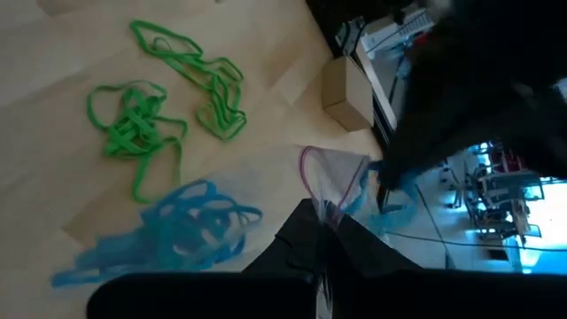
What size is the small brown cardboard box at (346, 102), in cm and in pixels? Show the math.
Actual size ≈ 13.9 cm
Opposite edges: (345, 57), (348, 130)
Apparent size = sqrt((348 - 345)^2 + (130 - 57)^2) = 73 px
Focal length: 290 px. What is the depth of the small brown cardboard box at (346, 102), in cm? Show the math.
Depth = focal length * actual size / apparent size = 290 * 13.9 / 73 = 55.2 cm
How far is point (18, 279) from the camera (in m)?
0.186
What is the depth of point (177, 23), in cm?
32.1
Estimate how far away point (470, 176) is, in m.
3.985
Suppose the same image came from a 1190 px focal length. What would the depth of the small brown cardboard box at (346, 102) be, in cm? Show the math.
Depth = focal length * actual size / apparent size = 1190 * 13.9 / 73 = 226.6 cm
